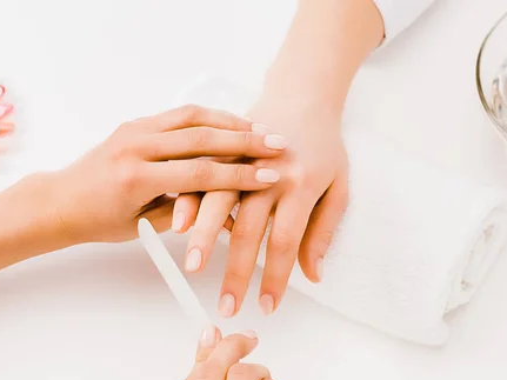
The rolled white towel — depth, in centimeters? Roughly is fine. 89 cm
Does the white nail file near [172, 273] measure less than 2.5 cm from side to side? yep
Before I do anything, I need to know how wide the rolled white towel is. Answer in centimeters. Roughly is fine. 13 cm
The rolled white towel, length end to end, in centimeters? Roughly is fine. 24 cm
